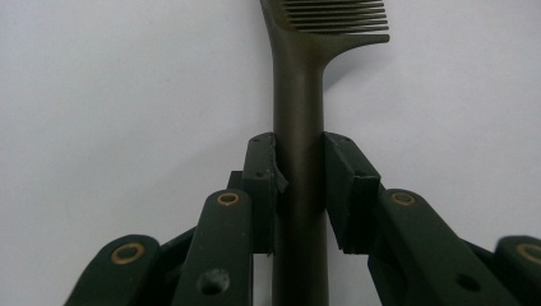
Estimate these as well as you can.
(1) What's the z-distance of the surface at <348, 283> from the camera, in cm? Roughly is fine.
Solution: 11cm
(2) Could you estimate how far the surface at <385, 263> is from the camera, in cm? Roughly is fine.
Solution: 7cm
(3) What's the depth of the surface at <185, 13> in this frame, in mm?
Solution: 134mm
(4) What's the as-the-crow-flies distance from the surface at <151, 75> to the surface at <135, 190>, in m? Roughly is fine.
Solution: 0.05m
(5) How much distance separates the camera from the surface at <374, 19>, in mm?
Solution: 99mm
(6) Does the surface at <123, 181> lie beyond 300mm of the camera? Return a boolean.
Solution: false
